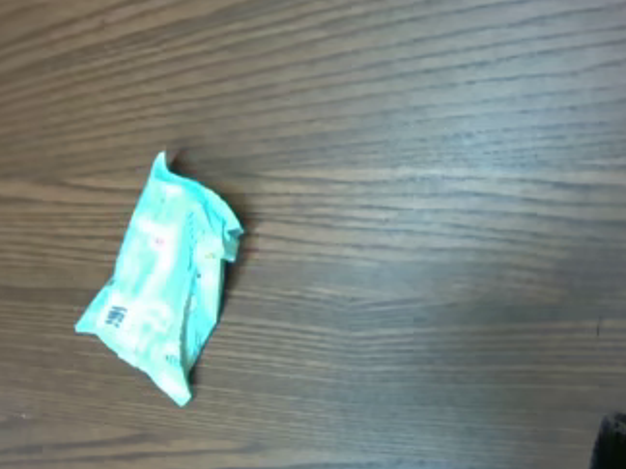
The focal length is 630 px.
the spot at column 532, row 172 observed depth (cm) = 33.6
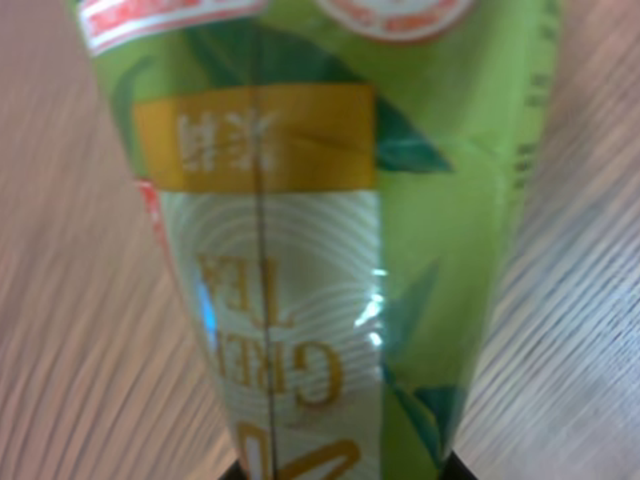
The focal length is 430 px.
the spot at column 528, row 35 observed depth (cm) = 14.3
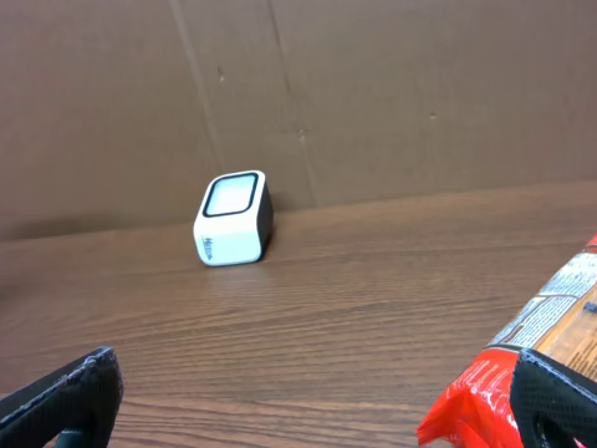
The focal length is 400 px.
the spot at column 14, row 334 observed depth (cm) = 51.4
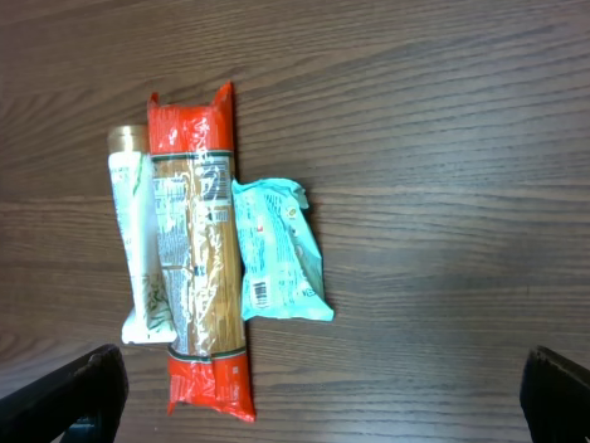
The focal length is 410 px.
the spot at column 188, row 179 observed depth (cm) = 36.9
